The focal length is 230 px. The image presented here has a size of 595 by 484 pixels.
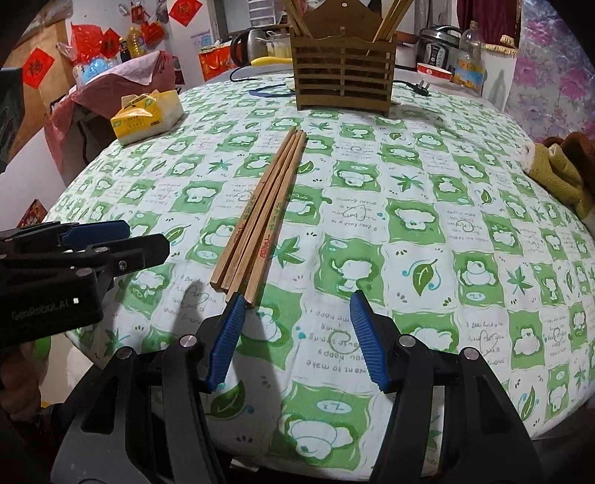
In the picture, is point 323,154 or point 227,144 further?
point 227,144

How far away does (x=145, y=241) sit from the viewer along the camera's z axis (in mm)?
107

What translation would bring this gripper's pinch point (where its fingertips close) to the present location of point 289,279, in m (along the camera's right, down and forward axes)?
(-0.006, -0.012, 0.007)

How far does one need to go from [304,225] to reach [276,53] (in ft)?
3.23

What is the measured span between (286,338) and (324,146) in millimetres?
195

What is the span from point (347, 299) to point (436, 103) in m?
0.45

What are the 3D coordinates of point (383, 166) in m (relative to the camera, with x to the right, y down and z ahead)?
(0.082, -0.069, 0.202)

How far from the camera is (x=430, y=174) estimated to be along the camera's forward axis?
0.19m

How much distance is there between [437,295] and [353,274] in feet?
0.18

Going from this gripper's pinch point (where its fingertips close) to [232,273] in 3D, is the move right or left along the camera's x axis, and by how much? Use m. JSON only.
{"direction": "left", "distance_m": 0.042}

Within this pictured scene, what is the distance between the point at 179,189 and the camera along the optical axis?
204mm

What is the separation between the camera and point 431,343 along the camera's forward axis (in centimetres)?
10.1

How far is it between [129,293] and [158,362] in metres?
0.10

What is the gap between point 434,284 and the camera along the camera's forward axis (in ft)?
0.41

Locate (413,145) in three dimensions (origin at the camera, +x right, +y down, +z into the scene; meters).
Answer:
(0.134, -0.108, 0.227)

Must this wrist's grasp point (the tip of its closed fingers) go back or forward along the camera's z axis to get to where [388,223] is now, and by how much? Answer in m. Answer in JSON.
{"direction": "forward", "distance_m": 0.029}

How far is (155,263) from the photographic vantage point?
4.49 inches

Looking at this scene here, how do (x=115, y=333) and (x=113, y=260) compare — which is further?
(x=115, y=333)

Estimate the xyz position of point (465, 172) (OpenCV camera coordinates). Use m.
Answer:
(0.183, -0.072, 0.194)

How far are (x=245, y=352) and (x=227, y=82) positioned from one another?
2.253 feet

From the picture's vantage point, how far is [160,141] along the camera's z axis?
0.964 ft

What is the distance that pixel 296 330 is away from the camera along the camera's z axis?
0.12 m

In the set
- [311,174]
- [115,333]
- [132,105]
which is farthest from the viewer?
[132,105]

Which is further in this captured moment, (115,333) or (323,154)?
(323,154)

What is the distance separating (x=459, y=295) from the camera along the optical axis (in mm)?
116

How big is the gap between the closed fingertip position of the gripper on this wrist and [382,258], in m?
0.06

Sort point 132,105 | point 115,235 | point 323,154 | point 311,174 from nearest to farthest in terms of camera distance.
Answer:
point 115,235, point 311,174, point 323,154, point 132,105
